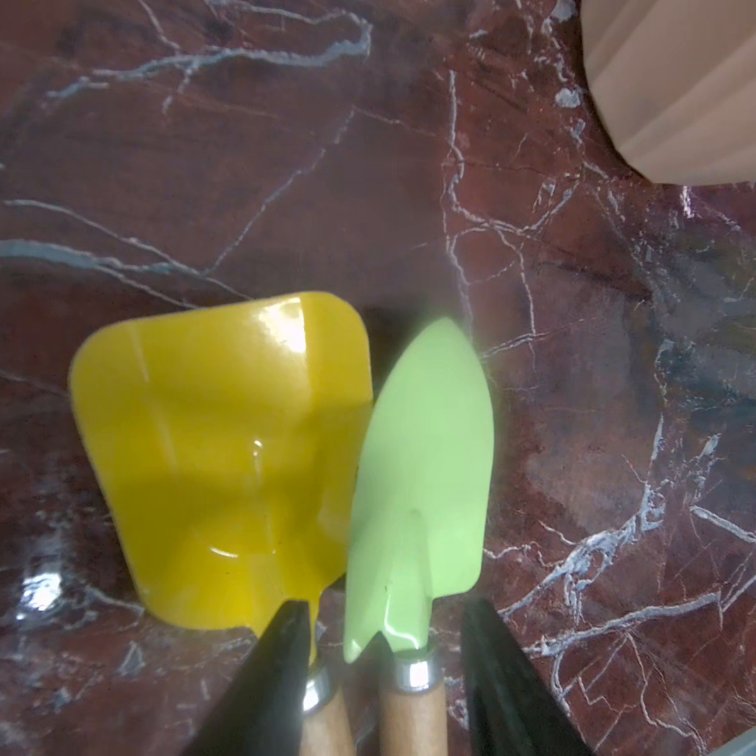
1. What is the current distance between the fingertips and the yellow shovel near (222, 400)? (in cm) Format: JSON
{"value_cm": 6.2}
